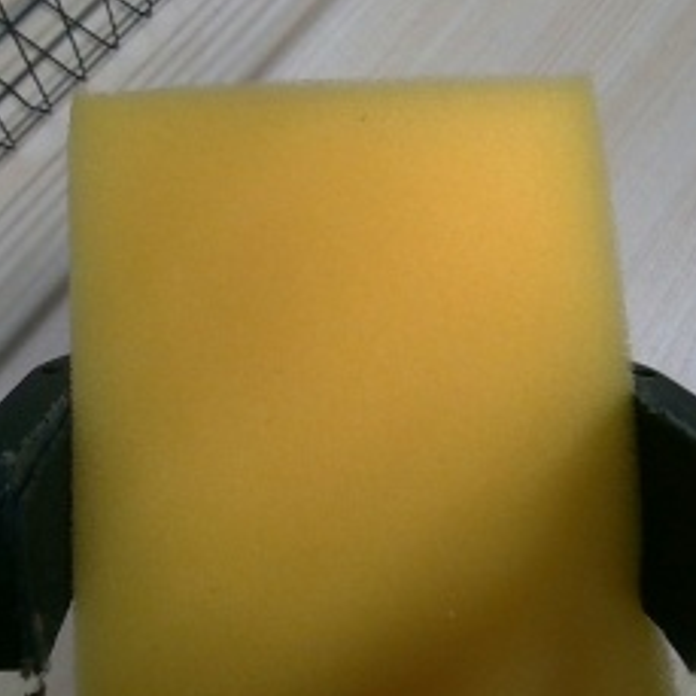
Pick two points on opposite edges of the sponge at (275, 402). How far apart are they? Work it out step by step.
Real size ≈ 6.6 cm
Endpoints: (74, 407), (630, 394)
Apparent size = √((630 - 74)² + (407 - 394)²) = 556 px
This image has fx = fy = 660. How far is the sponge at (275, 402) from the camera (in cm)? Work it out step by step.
Depth = focal length × real size / apparent size = 660 × 6.6 / 556 = 7.8 cm
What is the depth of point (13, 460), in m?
0.067
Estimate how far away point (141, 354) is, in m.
0.076
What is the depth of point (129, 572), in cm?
7.5
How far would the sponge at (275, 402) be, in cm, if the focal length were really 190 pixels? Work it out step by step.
Depth = focal length × real size / apparent size = 190 × 6.6 / 556 = 2.3 cm
